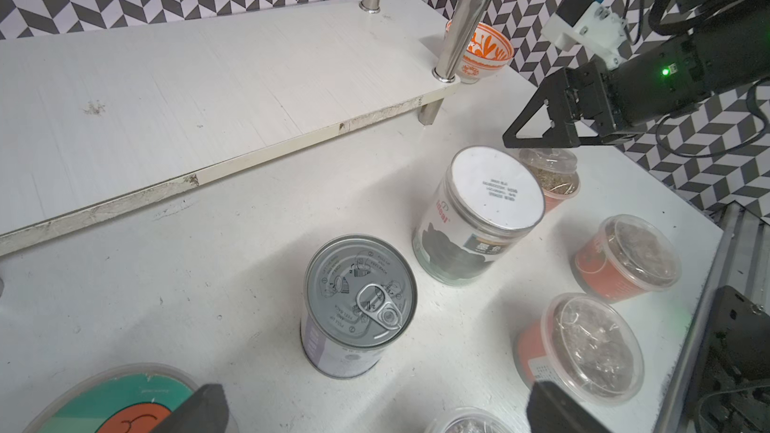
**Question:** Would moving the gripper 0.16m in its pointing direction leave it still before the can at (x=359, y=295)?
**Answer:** No

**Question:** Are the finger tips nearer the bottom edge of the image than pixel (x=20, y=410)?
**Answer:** No

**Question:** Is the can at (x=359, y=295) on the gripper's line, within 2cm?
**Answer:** No

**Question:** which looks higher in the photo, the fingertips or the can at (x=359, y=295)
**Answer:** The can at (x=359, y=295)

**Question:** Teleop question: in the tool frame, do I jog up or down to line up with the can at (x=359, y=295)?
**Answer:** Down

